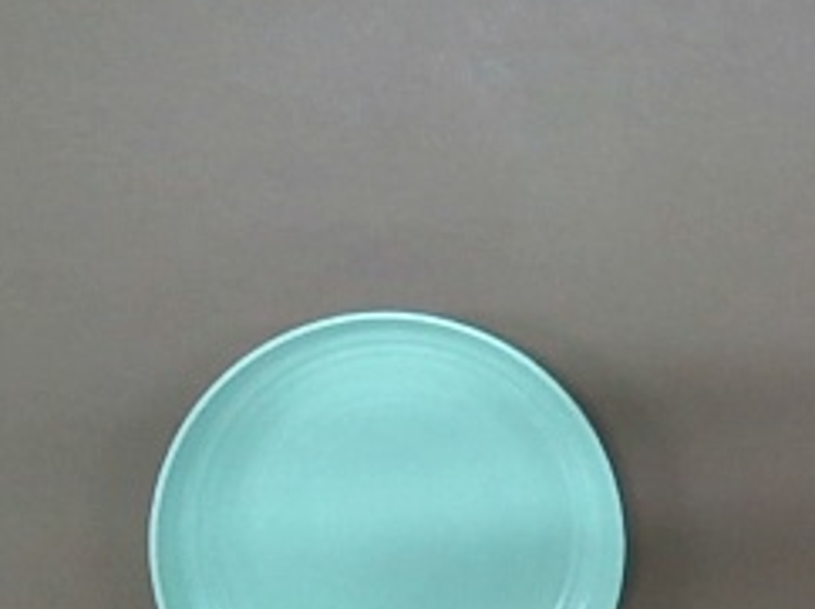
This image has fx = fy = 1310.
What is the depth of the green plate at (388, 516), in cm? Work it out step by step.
Physical size ≈ 19.6 cm
Opposite edges: (153, 545), (621, 545)
Size in pixels = 621 - 153 = 468 px
Depth = focal length · physical size / size in pixels = 1310 · 19.6 / 468 = 54.9 cm
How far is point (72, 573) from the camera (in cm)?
56.5
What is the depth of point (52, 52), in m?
0.56
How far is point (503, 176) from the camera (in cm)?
56.4
